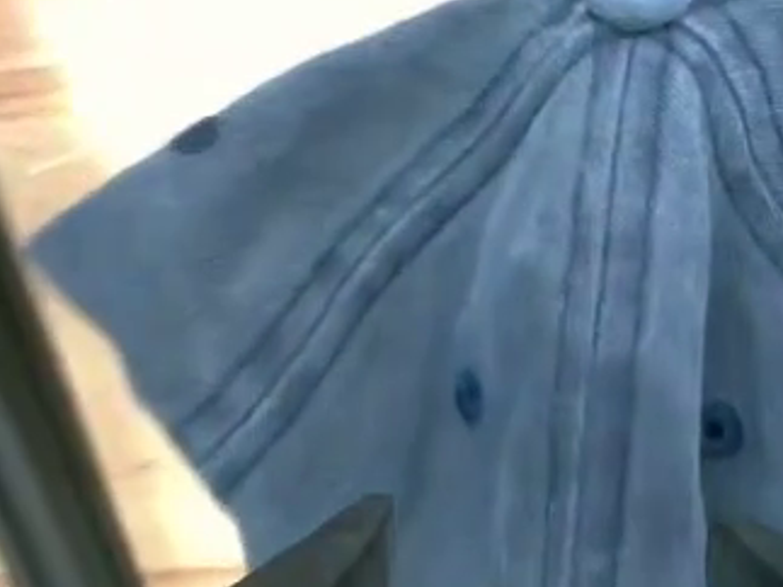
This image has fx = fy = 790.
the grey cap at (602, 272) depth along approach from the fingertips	3.4 cm
